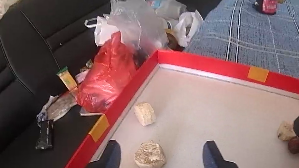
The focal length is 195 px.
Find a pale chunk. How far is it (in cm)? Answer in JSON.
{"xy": [150, 157], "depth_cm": 15.3}
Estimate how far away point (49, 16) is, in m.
0.73
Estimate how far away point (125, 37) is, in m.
0.68
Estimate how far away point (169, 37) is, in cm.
86.0
